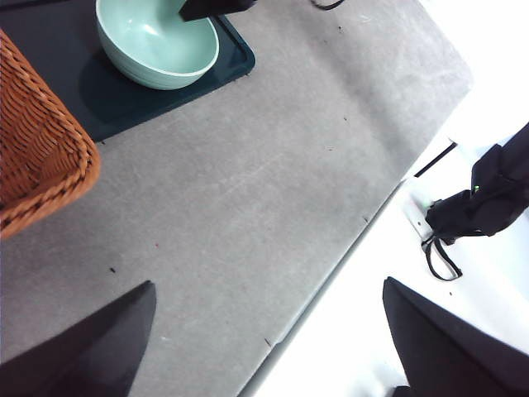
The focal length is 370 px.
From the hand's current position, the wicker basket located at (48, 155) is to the left.
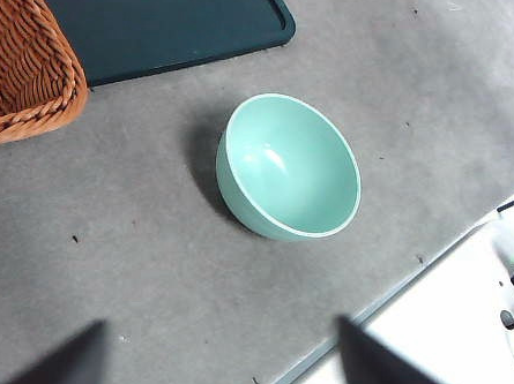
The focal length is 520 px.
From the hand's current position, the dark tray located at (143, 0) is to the left.
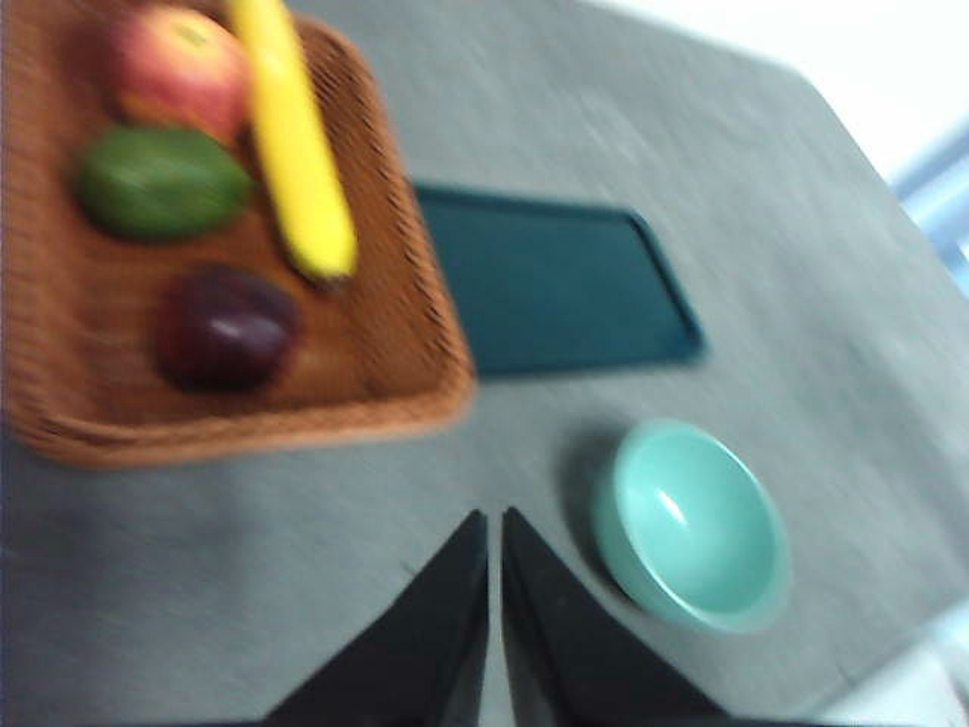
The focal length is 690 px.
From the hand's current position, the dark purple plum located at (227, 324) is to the left.
